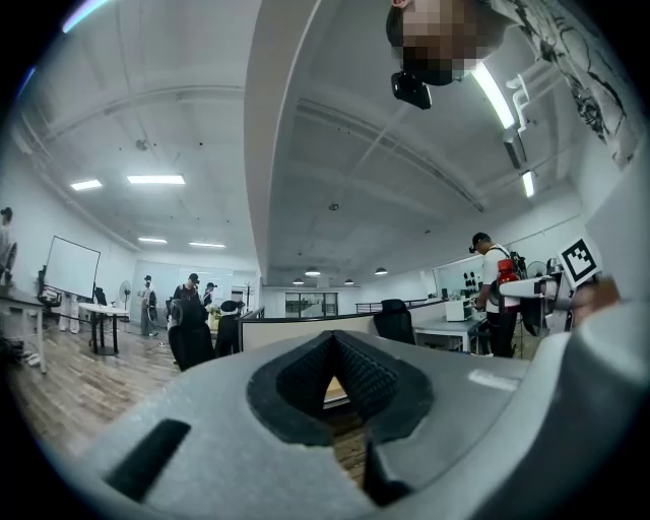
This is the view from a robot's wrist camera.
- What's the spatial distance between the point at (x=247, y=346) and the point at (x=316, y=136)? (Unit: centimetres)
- 283.9 cm
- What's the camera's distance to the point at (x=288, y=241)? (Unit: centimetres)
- 552.1 cm
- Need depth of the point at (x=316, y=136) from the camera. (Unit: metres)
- 2.013 m
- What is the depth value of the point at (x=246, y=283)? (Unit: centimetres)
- 515.6 cm
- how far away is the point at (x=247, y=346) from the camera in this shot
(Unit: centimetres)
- 108.0 cm
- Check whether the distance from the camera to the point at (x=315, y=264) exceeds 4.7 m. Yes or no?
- yes
